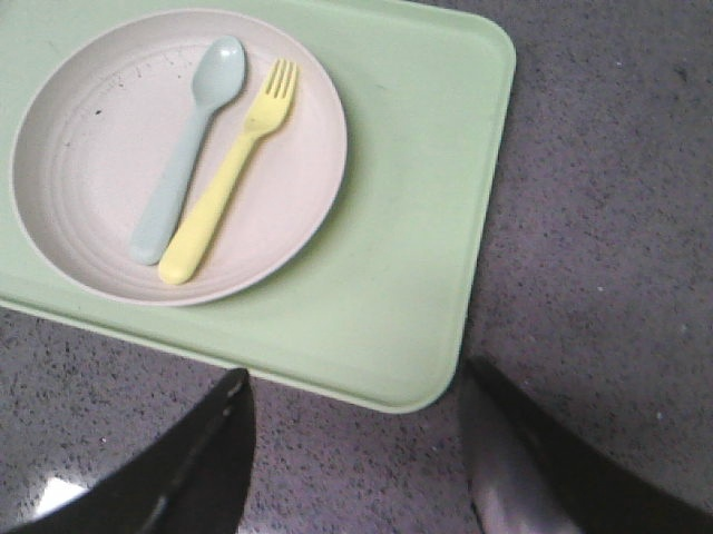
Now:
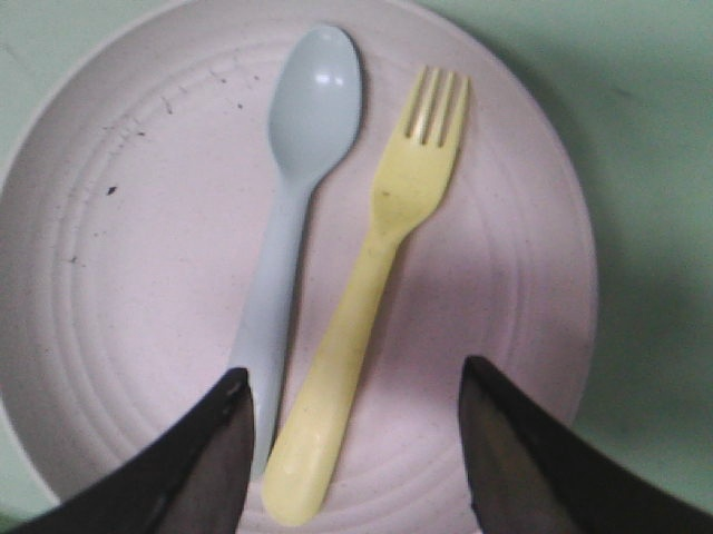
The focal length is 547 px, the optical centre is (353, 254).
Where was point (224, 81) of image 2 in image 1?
[172, 63]
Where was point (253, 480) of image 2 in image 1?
[154, 262]
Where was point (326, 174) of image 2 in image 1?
[221, 110]
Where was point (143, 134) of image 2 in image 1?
[122, 85]
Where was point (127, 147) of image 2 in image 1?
[111, 91]
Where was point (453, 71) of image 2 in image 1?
[290, 61]
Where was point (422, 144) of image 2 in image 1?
[274, 97]
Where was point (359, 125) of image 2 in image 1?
[242, 86]
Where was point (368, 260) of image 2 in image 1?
[238, 151]
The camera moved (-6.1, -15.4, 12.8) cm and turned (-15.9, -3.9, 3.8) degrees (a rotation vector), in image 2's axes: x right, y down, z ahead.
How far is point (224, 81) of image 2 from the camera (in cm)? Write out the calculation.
Same point in image 1: (172, 63)
Lens distortion: small
With the camera's turn undone = (172, 63) rotated by (15.9, 3.9, -3.8) degrees = (170, -110)
Parallax in y = -110 - 81 = -191 px
Pixels from centre = -110 - 254 = -364 px
Depth = (focal length * move down - pixels from centre * move ahead) / parallax = (547 * (-15.4) - (-364) * 12.8) / (-191) = (-8423.8 - (-4659.2)) / (-191) = -3764.6 / (-191) = 19.7 cm
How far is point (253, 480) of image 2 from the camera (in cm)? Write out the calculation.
Same point in image 1: (154, 262)
Lens distortion: small
With the camera's turn undone = (154, 262) rotated by (15.9, 3.9, -3.8) degrees = (186, 121)
Parallax in y = 121 - 480 = -359 px
Pixels from centre = 121 - 254 = -133 px
Depth = (focal length * move down - pixels from centre * move ahead) / parallax = (547 * (-15.4) - (-133) * 12.8) / (-359) = (-8423.8 - (-1702.4)) / (-359) = -6721.4 / (-359) = 18.7 cm
